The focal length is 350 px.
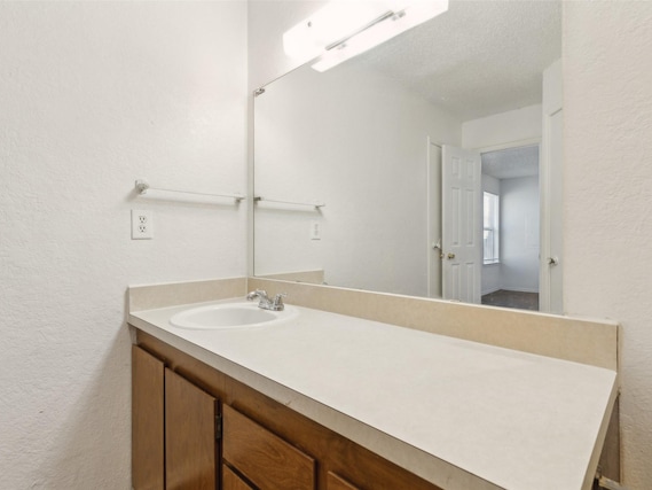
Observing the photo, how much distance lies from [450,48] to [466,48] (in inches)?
2.0

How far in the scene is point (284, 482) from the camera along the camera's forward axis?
68 centimetres

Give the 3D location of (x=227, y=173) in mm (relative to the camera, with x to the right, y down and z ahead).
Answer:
(-467, -338, 1665)

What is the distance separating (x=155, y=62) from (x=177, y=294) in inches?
37.6

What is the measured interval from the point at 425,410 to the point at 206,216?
132 centimetres

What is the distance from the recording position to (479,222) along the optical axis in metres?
1.03

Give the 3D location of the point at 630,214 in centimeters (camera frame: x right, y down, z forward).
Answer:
(65, -7, 70)

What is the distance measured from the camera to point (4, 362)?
1.14 m

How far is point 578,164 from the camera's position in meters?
0.78

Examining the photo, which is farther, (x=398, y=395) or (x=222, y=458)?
(x=222, y=458)

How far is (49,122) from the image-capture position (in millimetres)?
1203

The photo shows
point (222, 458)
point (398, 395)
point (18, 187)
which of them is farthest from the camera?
point (18, 187)

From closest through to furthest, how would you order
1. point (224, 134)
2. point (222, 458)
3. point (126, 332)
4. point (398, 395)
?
point (398, 395)
point (222, 458)
point (126, 332)
point (224, 134)

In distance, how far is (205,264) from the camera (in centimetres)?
159

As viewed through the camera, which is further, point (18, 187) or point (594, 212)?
point (18, 187)

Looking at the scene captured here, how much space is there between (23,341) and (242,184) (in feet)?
3.31

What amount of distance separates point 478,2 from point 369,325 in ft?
3.36

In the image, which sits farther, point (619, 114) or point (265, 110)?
point (265, 110)

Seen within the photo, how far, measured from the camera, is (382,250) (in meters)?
1.25

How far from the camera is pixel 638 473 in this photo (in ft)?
2.28

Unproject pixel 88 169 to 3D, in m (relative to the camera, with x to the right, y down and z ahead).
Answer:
(-0.85, -0.27, 1.28)

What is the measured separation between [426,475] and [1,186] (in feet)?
4.62

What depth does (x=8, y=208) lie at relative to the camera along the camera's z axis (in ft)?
3.72
